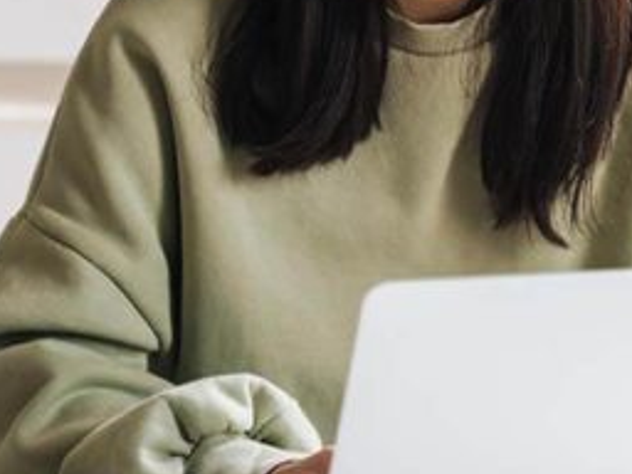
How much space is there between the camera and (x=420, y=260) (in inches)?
71.1

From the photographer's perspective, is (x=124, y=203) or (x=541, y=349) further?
(x=124, y=203)

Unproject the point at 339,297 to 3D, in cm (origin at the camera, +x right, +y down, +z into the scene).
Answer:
(2, 4, 180)

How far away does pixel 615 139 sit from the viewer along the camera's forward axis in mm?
1856

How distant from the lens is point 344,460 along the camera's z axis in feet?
4.11

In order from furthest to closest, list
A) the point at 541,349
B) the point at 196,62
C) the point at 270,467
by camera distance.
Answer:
the point at 196,62 > the point at 270,467 > the point at 541,349

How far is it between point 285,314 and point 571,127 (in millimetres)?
232

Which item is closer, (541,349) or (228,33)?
(541,349)

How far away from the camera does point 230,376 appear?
1.62m

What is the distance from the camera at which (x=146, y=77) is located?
1768mm

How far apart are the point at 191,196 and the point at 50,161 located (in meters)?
0.10

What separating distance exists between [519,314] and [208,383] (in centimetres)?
39

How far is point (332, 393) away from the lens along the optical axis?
181cm

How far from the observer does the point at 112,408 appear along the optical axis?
160 centimetres

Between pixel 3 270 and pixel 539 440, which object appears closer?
pixel 539 440

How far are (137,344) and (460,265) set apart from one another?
0.26 metres

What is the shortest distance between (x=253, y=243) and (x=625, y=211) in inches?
10.6

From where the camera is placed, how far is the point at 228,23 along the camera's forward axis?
5.88 ft

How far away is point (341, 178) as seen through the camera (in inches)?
70.5

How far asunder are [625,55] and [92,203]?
0.39 meters

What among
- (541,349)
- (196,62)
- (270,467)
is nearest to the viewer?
(541,349)

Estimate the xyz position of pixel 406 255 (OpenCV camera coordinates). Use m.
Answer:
(0.06, 0.01, 1.80)

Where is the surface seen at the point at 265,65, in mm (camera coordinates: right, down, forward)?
(-34, -115, 1778)
